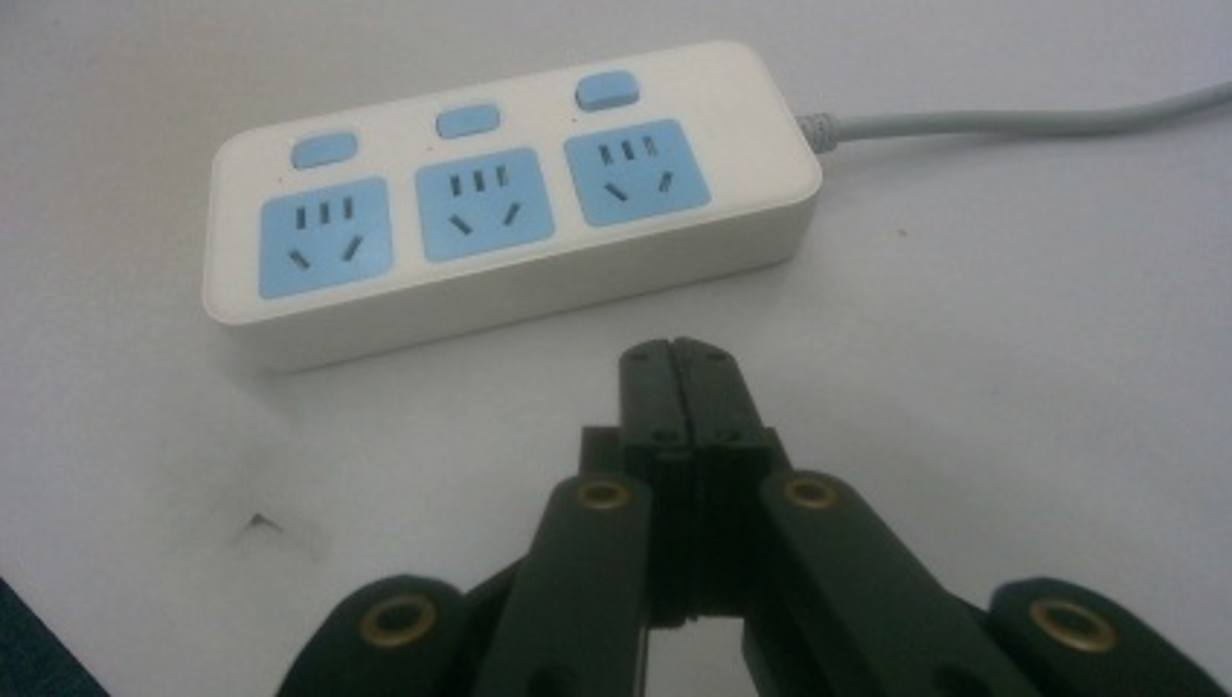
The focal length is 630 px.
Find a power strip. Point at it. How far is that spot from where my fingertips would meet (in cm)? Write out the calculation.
Where the fingertips would meet: pixel (664, 385), depth ≈ 11.2 cm
Power strip: pixel (469, 210), depth ≈ 16.8 cm
Forward = object depth − fingertip depth = 16.8 − 11.2 = 5.6 cm
Right of the fingertips ≈ -4.8 cm
Down from the fingertips ≈ -4.3 cm
Straight-line distance = √(forward² + right² + down²) = √(5.6² + (-4.8)² + (-4.3)²) = 8.5 cm
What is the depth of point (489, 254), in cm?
16.2
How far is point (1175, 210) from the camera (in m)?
0.20
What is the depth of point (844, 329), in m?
0.18
